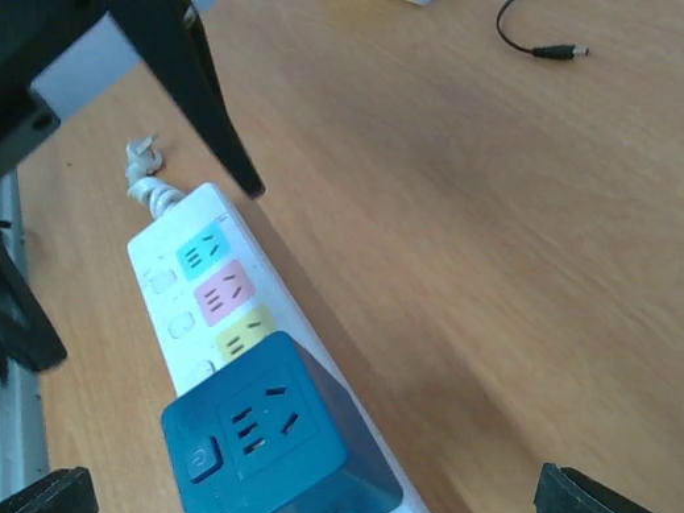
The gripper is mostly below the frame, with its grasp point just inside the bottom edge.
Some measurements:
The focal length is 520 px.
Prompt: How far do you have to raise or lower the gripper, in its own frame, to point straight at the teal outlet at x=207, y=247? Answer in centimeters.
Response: down: 3.3 cm

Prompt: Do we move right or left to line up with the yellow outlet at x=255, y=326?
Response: left

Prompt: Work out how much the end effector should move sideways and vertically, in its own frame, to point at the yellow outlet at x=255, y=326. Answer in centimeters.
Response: left: 3.2 cm and down: 5.5 cm

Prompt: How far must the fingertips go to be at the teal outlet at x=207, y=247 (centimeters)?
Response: approximately 25.1 cm

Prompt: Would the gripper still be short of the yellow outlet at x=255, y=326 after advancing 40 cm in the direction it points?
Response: no

